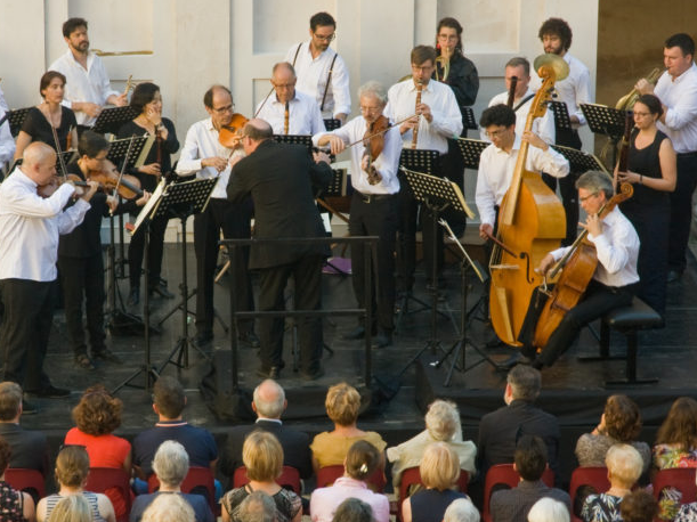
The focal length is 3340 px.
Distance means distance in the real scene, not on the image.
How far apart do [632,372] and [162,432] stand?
4.57 m

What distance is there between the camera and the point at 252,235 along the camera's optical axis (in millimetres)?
23010

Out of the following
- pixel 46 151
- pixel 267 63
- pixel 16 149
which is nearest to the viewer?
pixel 46 151

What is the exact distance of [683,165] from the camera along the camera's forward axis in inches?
1027

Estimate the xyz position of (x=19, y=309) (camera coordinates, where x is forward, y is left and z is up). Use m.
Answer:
(20.19, 1.99, -0.29)

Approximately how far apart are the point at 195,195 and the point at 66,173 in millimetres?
1306

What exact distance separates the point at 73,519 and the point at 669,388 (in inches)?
272

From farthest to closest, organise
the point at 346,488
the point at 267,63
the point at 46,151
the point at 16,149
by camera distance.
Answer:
the point at 267,63
the point at 16,149
the point at 46,151
the point at 346,488

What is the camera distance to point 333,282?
83.1 ft

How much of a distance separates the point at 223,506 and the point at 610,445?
7.00 ft

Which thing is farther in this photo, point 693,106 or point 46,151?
point 693,106

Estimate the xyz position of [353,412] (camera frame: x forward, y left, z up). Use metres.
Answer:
(16.64, -0.02, -0.75)

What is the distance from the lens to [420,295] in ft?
80.8

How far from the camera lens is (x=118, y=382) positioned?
21165mm

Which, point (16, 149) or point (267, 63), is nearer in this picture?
point (16, 149)

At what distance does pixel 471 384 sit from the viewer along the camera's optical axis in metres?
20.3

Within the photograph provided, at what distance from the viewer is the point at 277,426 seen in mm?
16820

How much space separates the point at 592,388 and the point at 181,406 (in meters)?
4.08

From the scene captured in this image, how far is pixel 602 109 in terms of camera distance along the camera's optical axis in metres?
23.9

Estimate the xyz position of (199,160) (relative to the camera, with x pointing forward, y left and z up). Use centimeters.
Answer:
(2229, 100, 67)

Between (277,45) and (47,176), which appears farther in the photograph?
(277,45)

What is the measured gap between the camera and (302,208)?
20.5 metres

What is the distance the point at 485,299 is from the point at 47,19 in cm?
561
